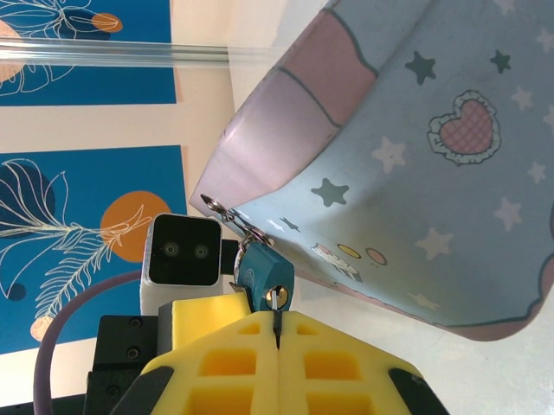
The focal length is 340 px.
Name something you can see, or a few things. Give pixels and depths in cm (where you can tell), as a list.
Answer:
- key (275,312): 9.0 cm
- padlock (261,275): 11.5 cm
- tin (415,173)

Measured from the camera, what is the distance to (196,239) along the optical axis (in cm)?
20.3

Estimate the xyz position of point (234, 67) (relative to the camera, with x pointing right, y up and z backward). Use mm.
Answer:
(-93, 317, -770)

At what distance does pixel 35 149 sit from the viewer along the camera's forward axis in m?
0.742

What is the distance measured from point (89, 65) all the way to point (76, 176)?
10.76 inches

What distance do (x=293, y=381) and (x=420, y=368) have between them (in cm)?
21.2

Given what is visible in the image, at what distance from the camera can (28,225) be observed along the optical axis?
2.344 ft

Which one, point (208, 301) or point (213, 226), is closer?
point (208, 301)

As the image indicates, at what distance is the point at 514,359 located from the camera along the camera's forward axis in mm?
163

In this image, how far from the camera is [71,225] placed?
0.735 meters

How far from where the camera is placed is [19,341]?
67.7cm

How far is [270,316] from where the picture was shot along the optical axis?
0.086 metres

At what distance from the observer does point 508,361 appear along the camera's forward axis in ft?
0.545

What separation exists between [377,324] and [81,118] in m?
0.788

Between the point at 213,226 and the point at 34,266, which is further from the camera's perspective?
the point at 34,266

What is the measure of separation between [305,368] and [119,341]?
4.93 inches

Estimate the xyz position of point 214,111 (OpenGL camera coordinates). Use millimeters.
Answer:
(-154, 244, -859)
